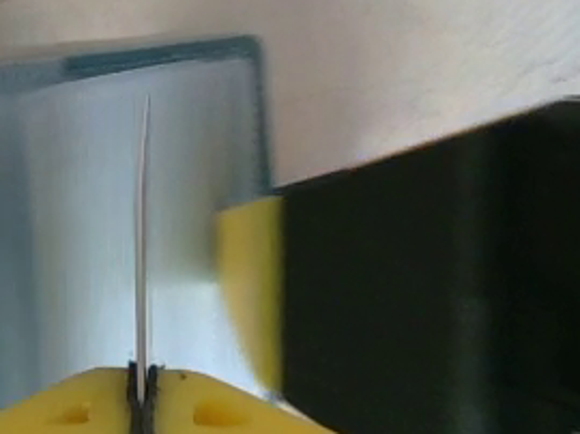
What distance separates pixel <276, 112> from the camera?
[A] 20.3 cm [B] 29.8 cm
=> A
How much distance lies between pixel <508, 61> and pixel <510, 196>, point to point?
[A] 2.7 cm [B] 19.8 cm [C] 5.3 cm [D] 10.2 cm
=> B
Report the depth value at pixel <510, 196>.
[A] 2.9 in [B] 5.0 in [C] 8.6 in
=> B
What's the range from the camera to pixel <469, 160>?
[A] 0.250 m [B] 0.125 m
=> B
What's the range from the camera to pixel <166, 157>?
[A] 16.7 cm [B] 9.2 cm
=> A
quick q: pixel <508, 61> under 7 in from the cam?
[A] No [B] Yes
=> A
